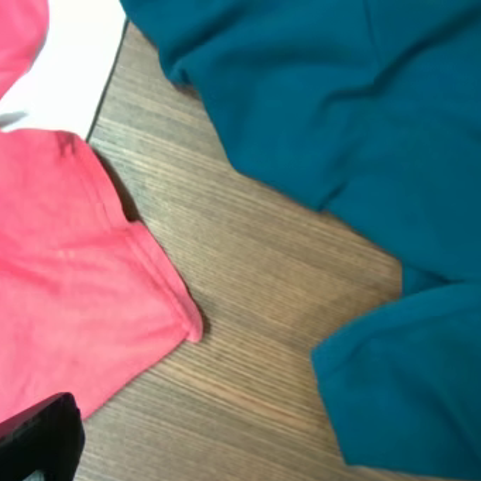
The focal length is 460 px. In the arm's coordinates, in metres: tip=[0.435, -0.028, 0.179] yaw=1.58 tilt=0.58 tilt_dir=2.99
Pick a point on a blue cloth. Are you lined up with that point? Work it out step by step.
Blue cloth: at (385, 112)
Going straight down, the gripper lands at: (270, 345)
Gap right in the picture ≈ 0.070 m
Gap up in the picture ≈ 0.149 m
Picture right, in the arm's axes = (cos(yaw), sin(yaw)) = (cos(1.58), sin(1.58)) = (-0.009, 1.000)
Picture up, in the arm's axes = (-sin(yaw), cos(yaw)) = (-1.000, -0.009)
Move = gap right × picture right + gap up × picture up = 0.070 × (-0.009, 1.000) + 0.149 × (-1.000, -0.009) = (-0.150, 0.069) m
Target = tip + move = (0.435, -0.028) + (-0.150, 0.069) = (0.285, 0.041) m
Distance to move = √((-0.150)² + 0.069²) = 0.165 m
Lined up (within 0.02 m)? 0.165 ≥ 0.02, so no
